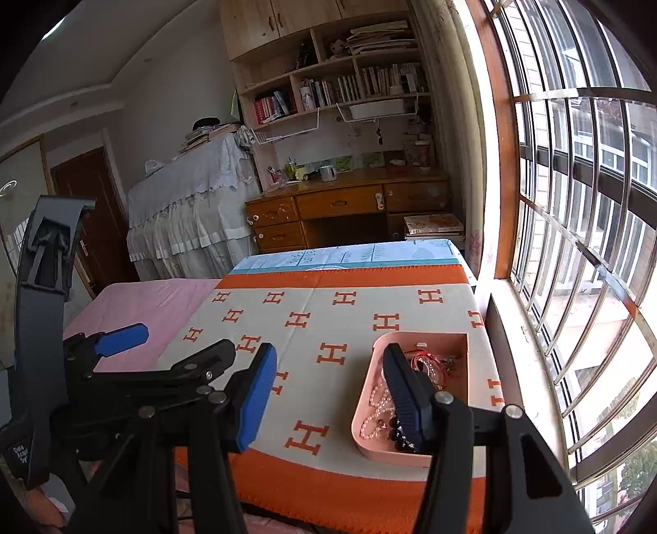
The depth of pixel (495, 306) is 34.1 inches.
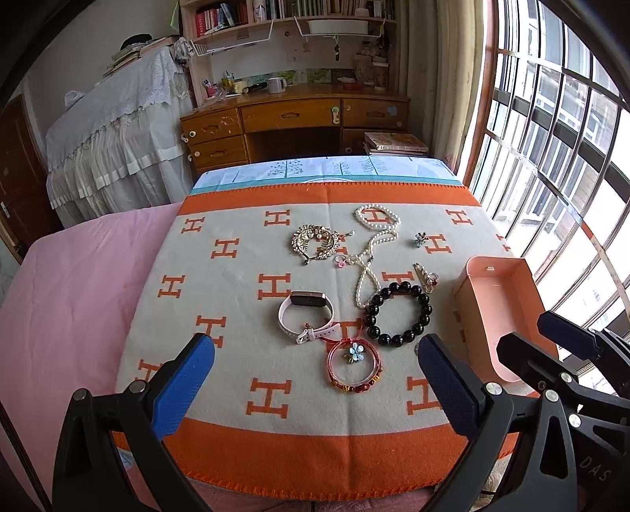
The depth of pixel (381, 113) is 38.6 inches.
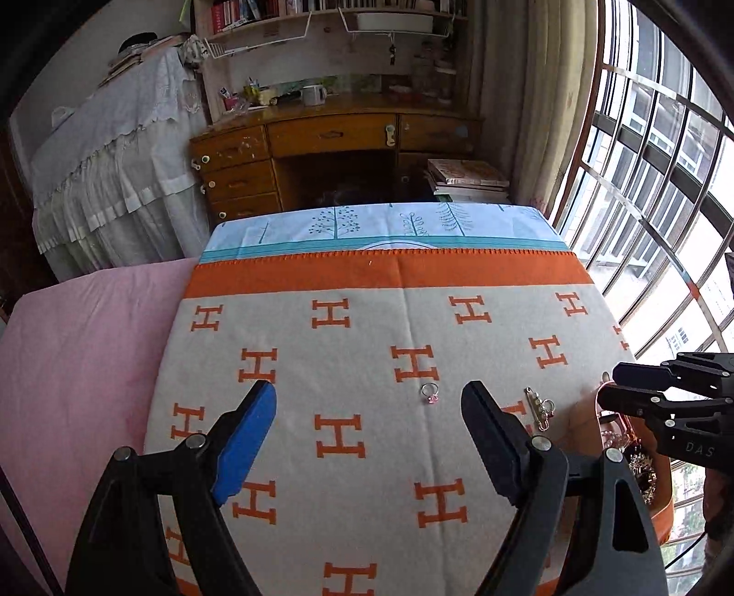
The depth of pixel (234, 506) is 8.0 inches.
